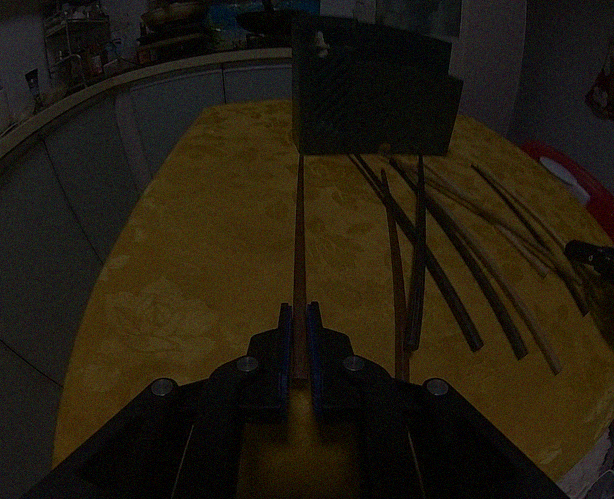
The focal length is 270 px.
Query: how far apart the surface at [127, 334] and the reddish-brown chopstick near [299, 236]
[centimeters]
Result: 13.5
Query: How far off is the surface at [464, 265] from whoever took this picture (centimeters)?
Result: 17.9
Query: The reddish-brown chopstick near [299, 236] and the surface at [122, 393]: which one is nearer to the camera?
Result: surface at [122, 393]
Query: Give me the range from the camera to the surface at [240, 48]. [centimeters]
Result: 79.1
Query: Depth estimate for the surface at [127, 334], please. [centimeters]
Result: 13.0
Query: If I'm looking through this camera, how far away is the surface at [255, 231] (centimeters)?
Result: 20.0
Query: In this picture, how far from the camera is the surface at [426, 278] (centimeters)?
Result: 17.1
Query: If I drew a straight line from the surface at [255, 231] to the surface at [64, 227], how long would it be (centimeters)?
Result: 68.6
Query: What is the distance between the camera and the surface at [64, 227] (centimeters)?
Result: 51.0
